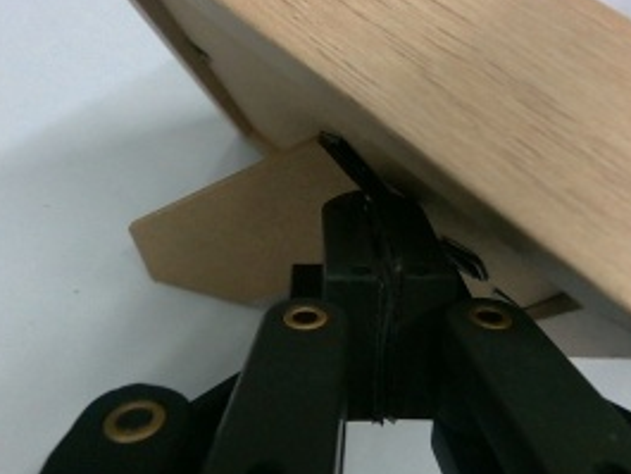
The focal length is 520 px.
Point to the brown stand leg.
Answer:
(220, 229)

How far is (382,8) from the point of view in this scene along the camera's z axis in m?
0.06

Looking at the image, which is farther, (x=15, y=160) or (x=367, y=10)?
(x=15, y=160)

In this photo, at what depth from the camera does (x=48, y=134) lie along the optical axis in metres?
0.19

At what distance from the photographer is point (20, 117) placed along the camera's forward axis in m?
0.19

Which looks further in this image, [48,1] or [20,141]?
[48,1]

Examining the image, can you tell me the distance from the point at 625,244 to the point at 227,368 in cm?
11.6

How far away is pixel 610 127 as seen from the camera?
70 millimetres

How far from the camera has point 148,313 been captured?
160mm

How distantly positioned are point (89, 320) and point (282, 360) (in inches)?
4.56

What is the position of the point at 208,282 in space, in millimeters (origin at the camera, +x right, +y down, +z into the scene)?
(-32, 14, 157)

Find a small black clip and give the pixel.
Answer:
[346,158]

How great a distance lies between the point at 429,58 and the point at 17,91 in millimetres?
192

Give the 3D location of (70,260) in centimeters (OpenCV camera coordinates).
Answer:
(-7.9, 0.8, 16.6)

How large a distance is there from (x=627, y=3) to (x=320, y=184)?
24.3 centimetres

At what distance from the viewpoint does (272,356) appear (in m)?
0.06

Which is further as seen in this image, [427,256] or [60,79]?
[60,79]

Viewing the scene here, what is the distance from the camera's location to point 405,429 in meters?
0.15

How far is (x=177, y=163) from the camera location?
187 mm
